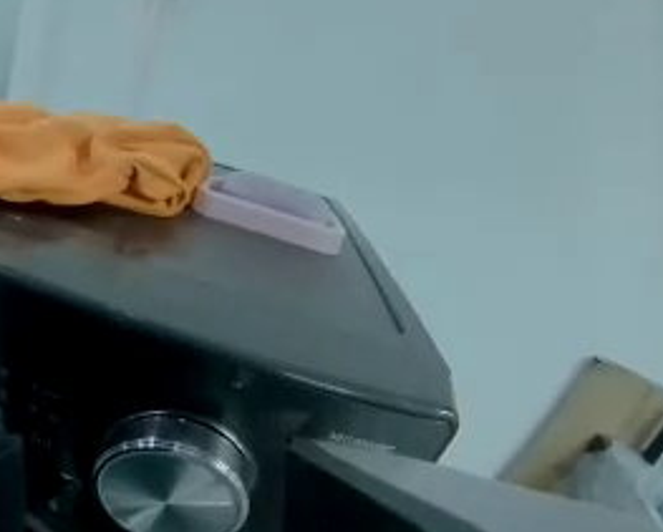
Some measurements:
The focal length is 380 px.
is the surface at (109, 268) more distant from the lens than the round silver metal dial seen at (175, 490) Yes.
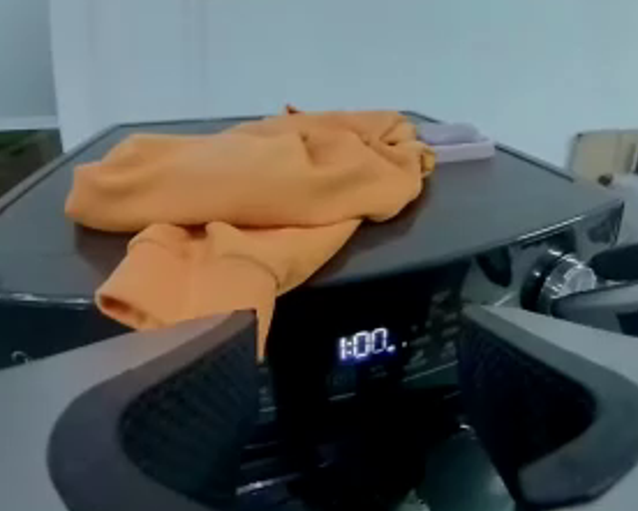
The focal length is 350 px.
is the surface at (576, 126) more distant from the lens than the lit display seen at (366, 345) Yes.
